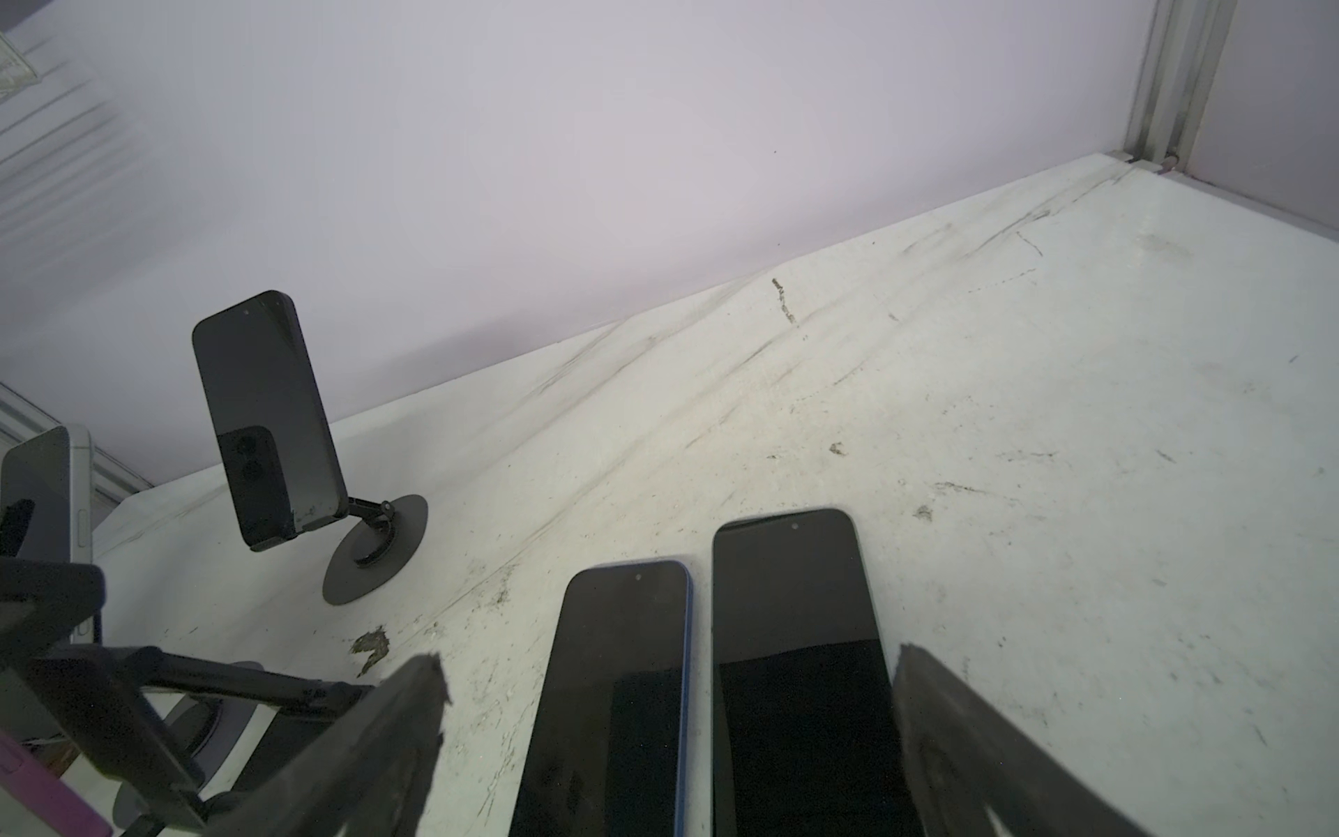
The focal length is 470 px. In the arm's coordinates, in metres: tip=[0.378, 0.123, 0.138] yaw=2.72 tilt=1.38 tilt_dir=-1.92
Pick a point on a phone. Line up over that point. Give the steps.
Phone: pixel (602, 774)
Spot straight below the gripper: (777, 825)
Gap right in the picture ≈ -0.067 m
Gap up in the picture ≈ 0.020 m
Picture right, in the arm's axes = (cos(yaw), sin(yaw)) = (cos(2.72), sin(2.72)) = (-0.912, 0.409)
Picture up, in the arm's axes = (-sin(yaw), cos(yaw)) = (-0.409, -0.912)
Move = gap right · picture right + gap up · picture up = -0.067 · (-0.912, 0.409) + 0.020 · (-0.409, -0.912) = (0.053, -0.046) m
New position = tip + move = (0.378, 0.123) + (0.053, -0.046) = (0.431, 0.077) m
Distance to move = √(0.053² + (-0.046)²) = 0.070 m
Lined up already (within 0.02 m)? 0.070 ≥ 0.02, so no
